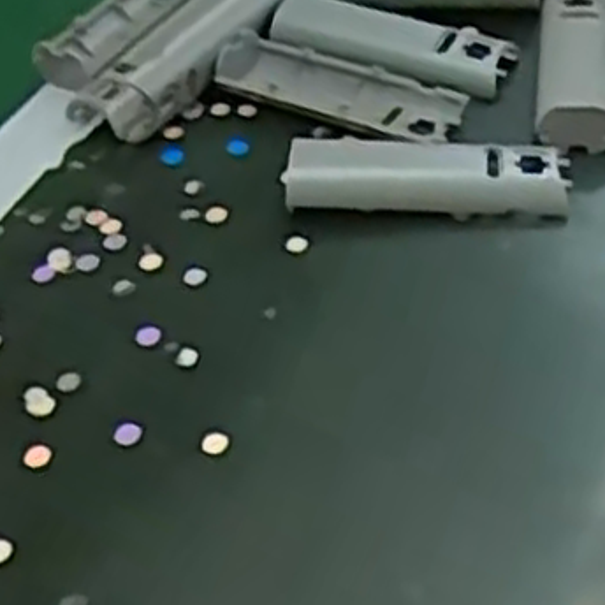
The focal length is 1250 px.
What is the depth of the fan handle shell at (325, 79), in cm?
51.9
